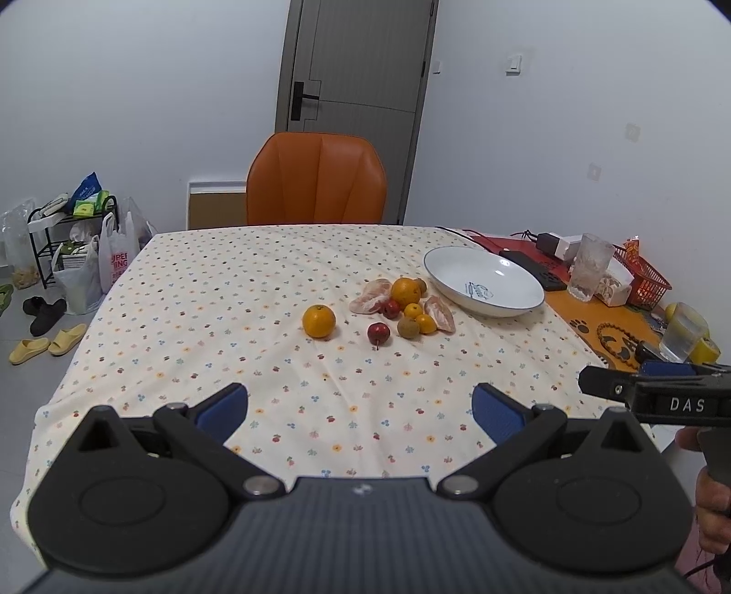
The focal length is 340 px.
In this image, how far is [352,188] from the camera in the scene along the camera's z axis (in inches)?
45.38

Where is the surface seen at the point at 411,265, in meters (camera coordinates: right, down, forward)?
(0.089, -0.071, 0.602)

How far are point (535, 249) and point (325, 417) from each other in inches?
29.81

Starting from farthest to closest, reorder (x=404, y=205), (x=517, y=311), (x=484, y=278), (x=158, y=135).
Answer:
(x=404, y=205)
(x=158, y=135)
(x=484, y=278)
(x=517, y=311)

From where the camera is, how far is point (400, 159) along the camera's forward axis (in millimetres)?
2067

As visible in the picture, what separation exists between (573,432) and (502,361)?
34.6cm

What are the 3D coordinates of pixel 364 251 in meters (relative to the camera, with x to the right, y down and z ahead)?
(0.006, -0.102, 0.635)

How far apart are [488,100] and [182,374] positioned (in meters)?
1.620

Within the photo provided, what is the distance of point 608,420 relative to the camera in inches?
2.94

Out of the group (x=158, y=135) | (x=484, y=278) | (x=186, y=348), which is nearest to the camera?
(x=186, y=348)

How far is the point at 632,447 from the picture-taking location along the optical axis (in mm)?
65

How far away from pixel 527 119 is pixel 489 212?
47.4cm

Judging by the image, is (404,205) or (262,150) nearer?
(262,150)

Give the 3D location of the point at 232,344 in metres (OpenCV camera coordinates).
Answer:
(-0.149, 0.045, 0.371)

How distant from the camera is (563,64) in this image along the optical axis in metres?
0.836

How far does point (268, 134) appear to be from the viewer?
5.781 ft

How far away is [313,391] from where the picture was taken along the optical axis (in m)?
0.329

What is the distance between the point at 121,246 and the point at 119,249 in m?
0.023

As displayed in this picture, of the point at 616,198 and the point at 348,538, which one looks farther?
the point at 616,198

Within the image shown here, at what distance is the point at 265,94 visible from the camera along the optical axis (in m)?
1.623

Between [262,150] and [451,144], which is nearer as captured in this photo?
[262,150]

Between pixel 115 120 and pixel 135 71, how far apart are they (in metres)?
0.316

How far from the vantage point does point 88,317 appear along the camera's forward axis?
1413 millimetres
